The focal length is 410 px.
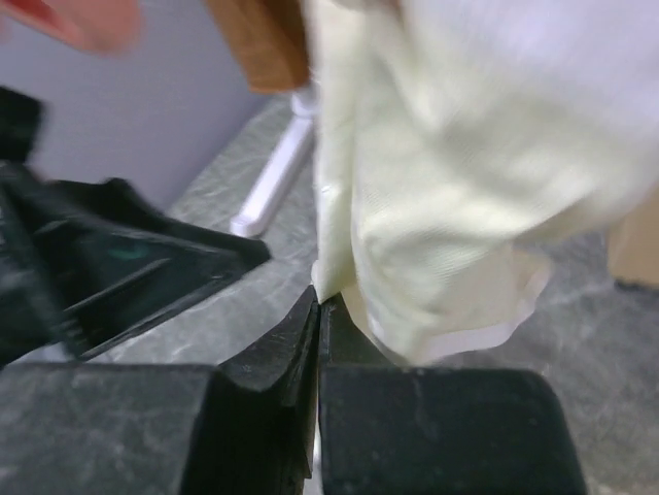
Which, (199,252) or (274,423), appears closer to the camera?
(274,423)

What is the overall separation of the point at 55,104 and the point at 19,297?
0.341 m

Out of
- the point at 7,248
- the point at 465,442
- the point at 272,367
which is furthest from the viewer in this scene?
the point at 7,248

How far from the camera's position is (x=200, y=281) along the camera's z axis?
0.652 feet

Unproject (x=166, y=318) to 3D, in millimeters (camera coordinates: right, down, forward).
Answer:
(-84, 35, 197)

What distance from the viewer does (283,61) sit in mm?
329

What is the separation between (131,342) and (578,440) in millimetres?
477

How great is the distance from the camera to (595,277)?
309mm

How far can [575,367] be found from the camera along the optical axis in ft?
0.960

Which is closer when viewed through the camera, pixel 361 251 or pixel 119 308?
pixel 361 251

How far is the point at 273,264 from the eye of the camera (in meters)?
0.448

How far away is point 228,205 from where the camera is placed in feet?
1.692

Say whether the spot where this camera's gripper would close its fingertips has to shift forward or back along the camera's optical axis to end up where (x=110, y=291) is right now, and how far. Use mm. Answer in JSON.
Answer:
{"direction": "forward", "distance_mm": 46}

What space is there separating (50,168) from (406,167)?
1.727 ft

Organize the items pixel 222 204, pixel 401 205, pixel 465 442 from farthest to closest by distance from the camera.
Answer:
pixel 222 204 > pixel 401 205 > pixel 465 442

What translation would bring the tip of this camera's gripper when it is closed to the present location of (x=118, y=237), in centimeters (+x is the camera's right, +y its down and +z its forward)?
(-10.0, -2.2, 4.4)

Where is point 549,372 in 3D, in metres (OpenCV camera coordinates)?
(0.157, 0.094, 0.298)

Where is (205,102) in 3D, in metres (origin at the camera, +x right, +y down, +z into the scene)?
(-0.179, -0.194, 0.547)

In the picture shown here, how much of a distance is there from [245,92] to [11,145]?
1.256 feet

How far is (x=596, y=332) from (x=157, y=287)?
0.299 meters

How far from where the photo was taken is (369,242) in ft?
0.396

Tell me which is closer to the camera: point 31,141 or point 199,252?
point 199,252

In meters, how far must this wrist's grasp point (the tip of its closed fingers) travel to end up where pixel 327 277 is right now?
0.022

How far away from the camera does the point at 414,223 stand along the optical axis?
11.7cm

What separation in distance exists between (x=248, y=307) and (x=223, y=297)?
40 mm

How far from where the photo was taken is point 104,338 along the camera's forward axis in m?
0.191

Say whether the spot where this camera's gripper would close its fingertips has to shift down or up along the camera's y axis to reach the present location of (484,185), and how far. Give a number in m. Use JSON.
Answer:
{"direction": "up", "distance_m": 0.035}
